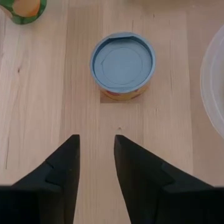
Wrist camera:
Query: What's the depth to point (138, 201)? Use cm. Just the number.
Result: 8.1
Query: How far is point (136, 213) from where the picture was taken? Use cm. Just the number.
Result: 8.3
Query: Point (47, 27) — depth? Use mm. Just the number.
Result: 262
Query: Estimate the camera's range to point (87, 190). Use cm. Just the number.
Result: 21.8
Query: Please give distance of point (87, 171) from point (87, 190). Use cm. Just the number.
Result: 2.0
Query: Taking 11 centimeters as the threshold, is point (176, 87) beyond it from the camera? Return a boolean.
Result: true
